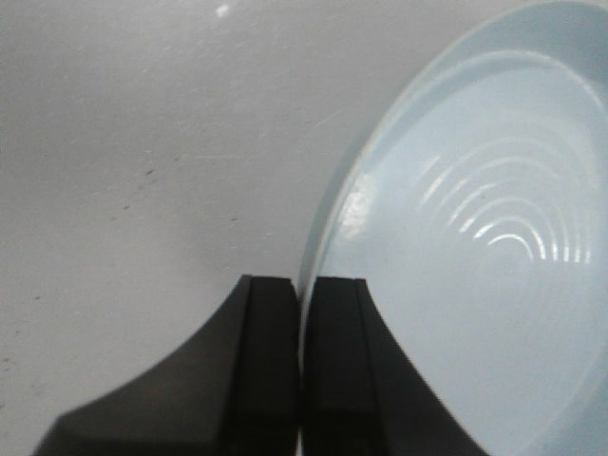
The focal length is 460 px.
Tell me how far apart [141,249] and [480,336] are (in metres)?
0.147

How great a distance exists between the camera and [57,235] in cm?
20.8

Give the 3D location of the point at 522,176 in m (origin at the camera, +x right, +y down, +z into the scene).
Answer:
(0.075, -0.010, 0.161)

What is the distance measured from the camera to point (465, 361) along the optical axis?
0.546 feet

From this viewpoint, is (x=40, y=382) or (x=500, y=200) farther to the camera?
(x=40, y=382)

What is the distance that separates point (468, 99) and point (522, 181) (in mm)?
37

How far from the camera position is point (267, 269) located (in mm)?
221

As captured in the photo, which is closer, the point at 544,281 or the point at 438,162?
the point at 438,162

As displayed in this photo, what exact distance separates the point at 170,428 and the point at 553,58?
0.516ft

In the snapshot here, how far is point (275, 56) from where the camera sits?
0.699 ft

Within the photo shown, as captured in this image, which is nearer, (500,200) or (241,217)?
(500,200)

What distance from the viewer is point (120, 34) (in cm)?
20.4

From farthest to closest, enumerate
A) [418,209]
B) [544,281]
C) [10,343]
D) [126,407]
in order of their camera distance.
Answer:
[10,343]
[544,281]
[418,209]
[126,407]

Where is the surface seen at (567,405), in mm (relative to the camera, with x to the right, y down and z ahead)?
(105, 80, 188)

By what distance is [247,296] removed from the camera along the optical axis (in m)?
0.105

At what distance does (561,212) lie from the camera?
0.560ft

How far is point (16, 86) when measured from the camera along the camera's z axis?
201mm

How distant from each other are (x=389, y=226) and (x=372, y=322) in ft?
0.174

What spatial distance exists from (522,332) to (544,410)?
0.038 metres

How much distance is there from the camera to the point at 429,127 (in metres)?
0.146

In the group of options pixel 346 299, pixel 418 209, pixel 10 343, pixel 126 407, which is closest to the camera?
pixel 126 407

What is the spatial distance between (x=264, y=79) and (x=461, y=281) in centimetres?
12.3

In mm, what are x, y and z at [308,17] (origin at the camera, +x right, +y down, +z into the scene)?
(2, -86, 213)
